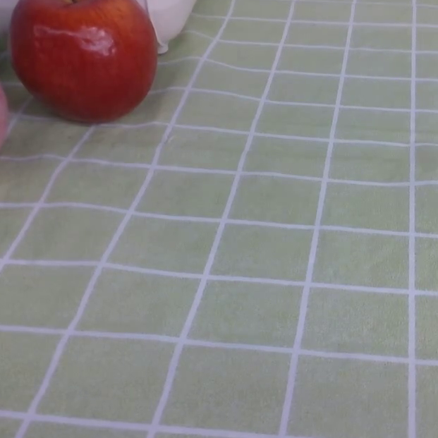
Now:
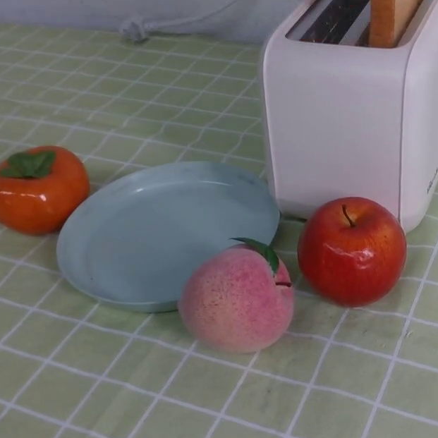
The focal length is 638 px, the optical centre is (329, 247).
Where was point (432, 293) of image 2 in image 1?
[199, 100]
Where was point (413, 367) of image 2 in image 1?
[178, 171]
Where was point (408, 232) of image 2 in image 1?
[163, 37]
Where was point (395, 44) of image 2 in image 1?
out of view
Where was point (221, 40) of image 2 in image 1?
out of view
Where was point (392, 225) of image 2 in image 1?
[129, 0]
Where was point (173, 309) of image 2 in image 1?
out of view
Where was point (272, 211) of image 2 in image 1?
out of view
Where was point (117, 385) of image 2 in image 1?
out of view
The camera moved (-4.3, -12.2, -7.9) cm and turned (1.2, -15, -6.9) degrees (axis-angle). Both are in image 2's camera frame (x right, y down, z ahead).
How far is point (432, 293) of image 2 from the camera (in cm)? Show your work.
Match in image 1: (199, 100)
Lens distortion: small
Without the rotation = (199, 100) rotated by (-1.2, 15, 6.9) degrees = (385, 112)
Parallax in y = 112 - 293 = -181 px
Pixels from centre = 112 - 247 = -135 px
Depth = (focal length * move down - pixels from centre * move ahead) / parallax = (638 * (-12.2) - (-135) * (-7.9)) / (-181) = (-7783.6 - 1066.5) / (-181) = -8850.1 / (-181) = 48.9 cm
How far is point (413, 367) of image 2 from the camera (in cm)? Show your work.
Match in image 1: (178, 171)
Lens distortion: small
Without the rotation = (178, 171) rotated by (-1.2, 15, 6.9) degrees = (357, 179)
Parallax in y = 179 - 367 = -188 px
Pixels from centre = 179 - 247 = -68 px
Depth = (focal length * move down - pixels from centre * move ahead) / parallax = (638 * (-12.2) - (-68) * (-7.9)) / (-188) = (-7783.6 - 537.2) / (-188) = -8320.8 / (-188) = 44.3 cm
